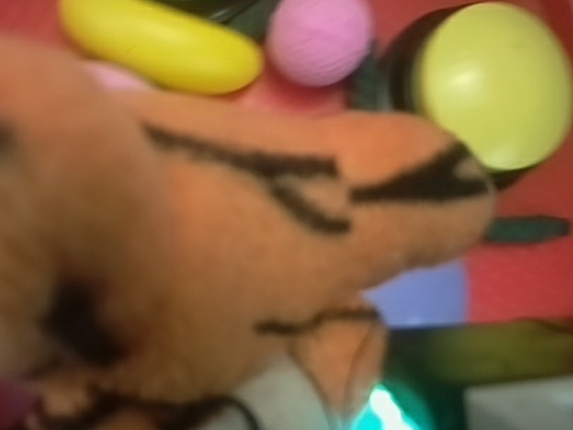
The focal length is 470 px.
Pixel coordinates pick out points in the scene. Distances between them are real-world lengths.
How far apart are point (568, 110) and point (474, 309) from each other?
9.7 cm

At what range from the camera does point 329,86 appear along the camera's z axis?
0.716ft

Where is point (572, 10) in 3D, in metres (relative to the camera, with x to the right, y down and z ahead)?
(0.146, -0.104, 0.245)

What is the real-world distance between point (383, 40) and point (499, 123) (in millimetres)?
68

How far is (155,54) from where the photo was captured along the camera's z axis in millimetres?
180

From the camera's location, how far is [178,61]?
0.602ft

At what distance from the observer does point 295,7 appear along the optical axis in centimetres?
18.4

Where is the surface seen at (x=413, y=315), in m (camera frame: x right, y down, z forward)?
(0.049, 0.038, 0.185)

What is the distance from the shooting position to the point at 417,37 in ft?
0.689

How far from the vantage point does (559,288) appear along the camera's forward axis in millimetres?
242

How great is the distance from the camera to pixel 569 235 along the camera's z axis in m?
0.246

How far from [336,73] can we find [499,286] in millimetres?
130

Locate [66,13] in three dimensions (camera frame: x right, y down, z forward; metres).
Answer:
(-0.087, -0.081, 0.178)

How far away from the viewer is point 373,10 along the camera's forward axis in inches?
9.06

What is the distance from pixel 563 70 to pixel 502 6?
38 millimetres

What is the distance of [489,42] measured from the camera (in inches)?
7.90

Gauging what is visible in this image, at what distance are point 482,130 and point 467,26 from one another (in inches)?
1.72

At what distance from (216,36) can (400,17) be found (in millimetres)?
96
